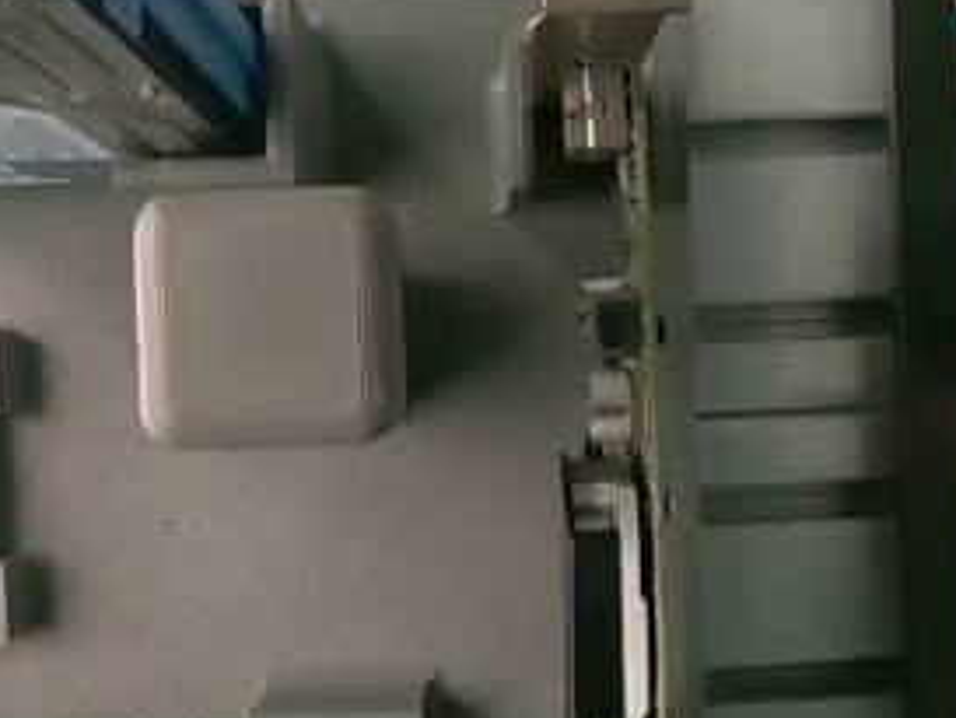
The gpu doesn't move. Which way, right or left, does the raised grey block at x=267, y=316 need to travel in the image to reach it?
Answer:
right
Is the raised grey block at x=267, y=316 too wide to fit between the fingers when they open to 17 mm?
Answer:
yep
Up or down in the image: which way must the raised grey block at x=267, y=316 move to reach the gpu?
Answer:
down
